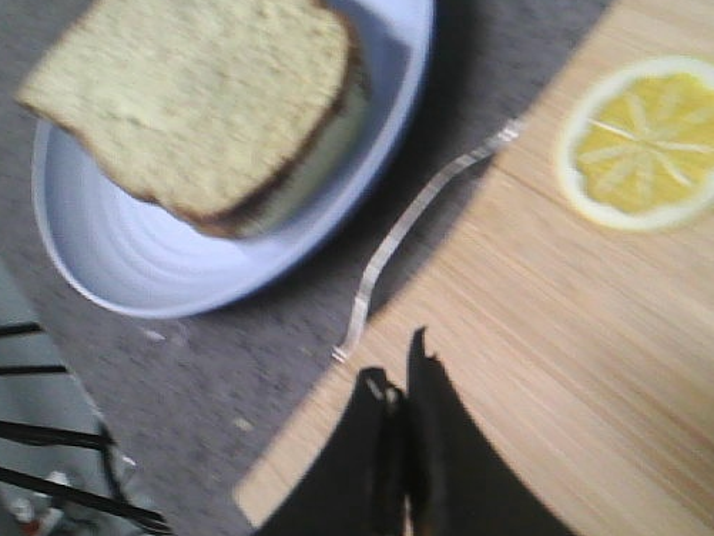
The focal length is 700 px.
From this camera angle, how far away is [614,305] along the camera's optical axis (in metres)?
0.210

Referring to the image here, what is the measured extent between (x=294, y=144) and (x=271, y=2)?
0.211ft

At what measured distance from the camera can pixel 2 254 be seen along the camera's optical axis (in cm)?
41.0

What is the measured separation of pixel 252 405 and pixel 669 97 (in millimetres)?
193

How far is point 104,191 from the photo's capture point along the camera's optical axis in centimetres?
37.1

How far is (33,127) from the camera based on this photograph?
0.423 meters

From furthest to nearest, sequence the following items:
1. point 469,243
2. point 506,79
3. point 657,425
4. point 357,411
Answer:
point 506,79 → point 469,243 → point 657,425 → point 357,411

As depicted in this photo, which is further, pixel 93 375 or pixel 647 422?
pixel 93 375

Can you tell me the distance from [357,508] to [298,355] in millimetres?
212

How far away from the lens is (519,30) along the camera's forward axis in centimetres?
26.8

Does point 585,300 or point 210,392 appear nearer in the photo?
point 585,300

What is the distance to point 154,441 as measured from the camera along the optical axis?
0.312 m

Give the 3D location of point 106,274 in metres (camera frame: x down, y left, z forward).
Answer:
(0.003, 0.115, 0.332)

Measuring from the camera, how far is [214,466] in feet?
0.960

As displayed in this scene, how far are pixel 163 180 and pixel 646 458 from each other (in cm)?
19.6

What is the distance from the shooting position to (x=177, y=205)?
27.5cm

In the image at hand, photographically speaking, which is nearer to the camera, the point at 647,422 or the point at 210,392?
the point at 647,422

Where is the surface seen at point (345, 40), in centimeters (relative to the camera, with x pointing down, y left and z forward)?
(-8.6, 0.4, 26.1)

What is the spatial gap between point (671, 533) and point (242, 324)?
0.182 metres

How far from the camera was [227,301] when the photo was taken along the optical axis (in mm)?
276

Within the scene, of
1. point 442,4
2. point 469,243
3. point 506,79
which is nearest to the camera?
point 469,243

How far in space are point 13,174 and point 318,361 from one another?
0.251 m

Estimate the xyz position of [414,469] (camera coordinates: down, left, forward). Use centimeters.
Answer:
(2.6, -0.7, 9.2)
